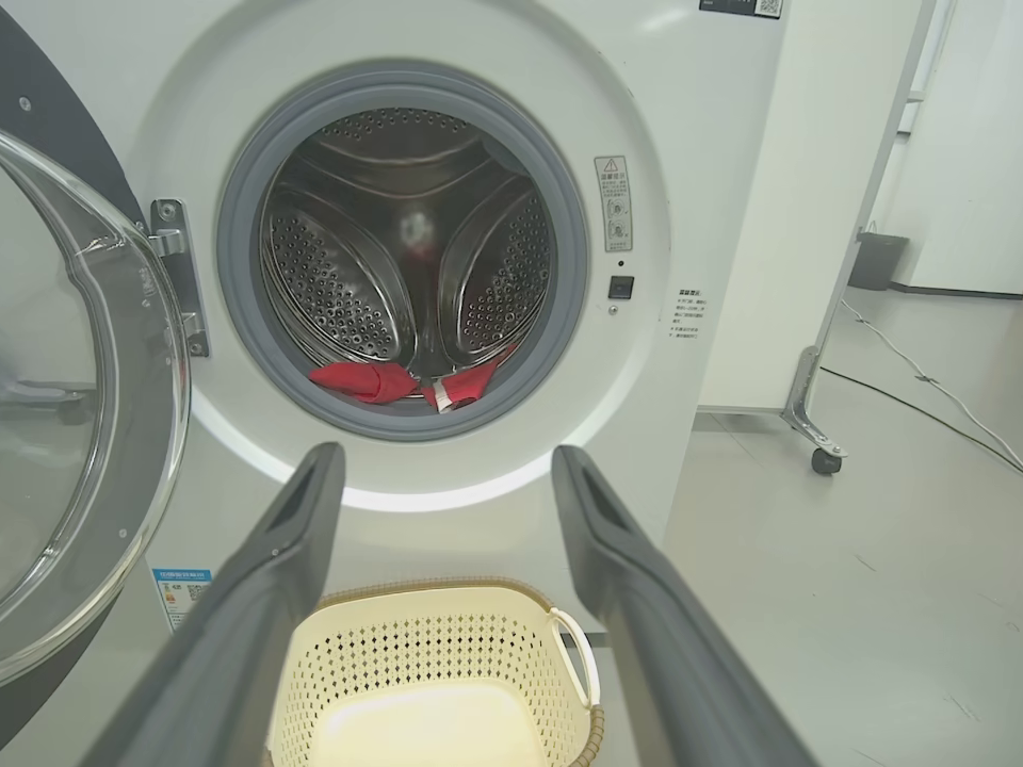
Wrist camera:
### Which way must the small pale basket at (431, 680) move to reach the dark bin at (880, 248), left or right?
right

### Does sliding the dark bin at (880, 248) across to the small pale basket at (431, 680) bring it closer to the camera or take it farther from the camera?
closer

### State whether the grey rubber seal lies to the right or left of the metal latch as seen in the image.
right

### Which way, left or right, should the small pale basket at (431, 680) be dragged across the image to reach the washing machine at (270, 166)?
left

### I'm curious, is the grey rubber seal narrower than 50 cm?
yes

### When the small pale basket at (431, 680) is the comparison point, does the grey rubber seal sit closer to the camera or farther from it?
closer

